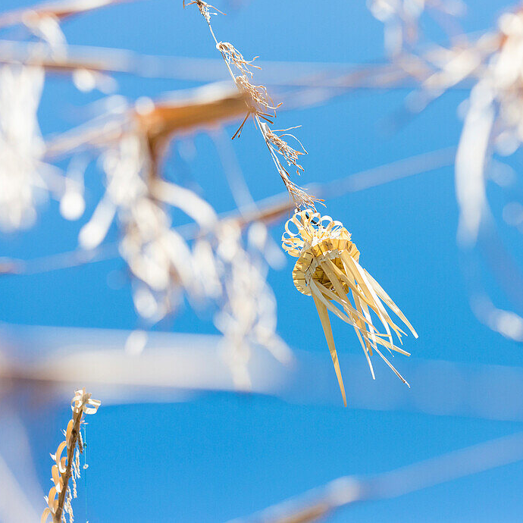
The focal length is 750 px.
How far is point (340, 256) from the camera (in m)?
0.643
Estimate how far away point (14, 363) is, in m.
0.589
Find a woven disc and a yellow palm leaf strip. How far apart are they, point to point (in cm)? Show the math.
Woven disc: pixel (314, 258), depth ≈ 64.5 cm
Yellow palm leaf strip: pixel (330, 342), depth ≈ 60.5 cm
Offset across the image ≈ 6.9 cm
Depth offset = 64.5 − 60.5 = 4.0 cm
Straight-line distance = √(offset across the image² + depth offset²) = √(6.9² + 4.0²) = 8.0 cm
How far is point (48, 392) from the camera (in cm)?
57.1
